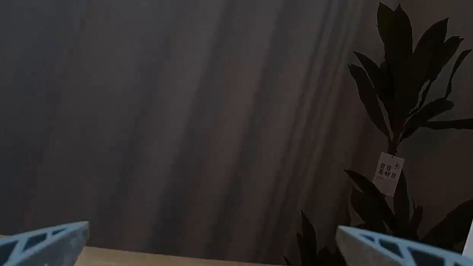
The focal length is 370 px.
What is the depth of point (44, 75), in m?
0.89
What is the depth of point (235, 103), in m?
1.14
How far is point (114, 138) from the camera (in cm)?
98.7
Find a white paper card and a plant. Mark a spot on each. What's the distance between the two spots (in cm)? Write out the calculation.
White paper card: pixel (388, 168), depth ≈ 115.0 cm
Plant: pixel (395, 87), depth ≈ 108.8 cm
Gap in the image plane ≈ 25.2 cm
Depth gap = 115.0 - 108.8 = 6.2 cm
Total distance = √(gap in the image plane² + depth gap²) = √(25.2² + 6.2²) = 26.0 cm
